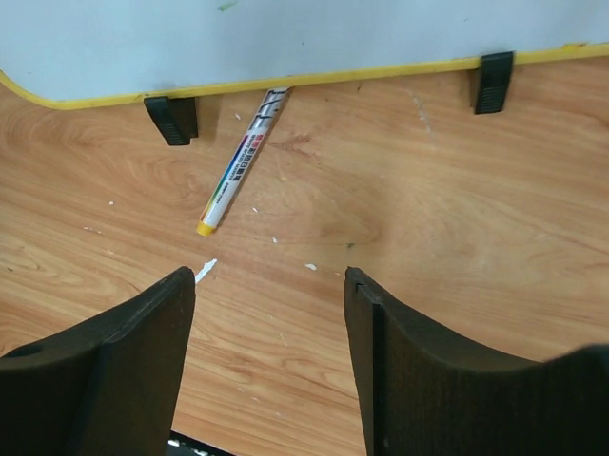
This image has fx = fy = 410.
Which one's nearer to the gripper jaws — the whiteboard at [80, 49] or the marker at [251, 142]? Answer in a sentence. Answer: For the whiteboard at [80, 49] versus the marker at [251, 142], the item nearer the tool tip is the marker.
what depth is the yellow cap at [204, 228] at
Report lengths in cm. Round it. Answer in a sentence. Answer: The range from the camera to the yellow cap at [204, 228] is 24 cm.
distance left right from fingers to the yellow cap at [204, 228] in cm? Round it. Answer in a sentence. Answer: With respect to the gripper tips, the lateral displacement of the yellow cap at [204, 228] is 4 cm left.
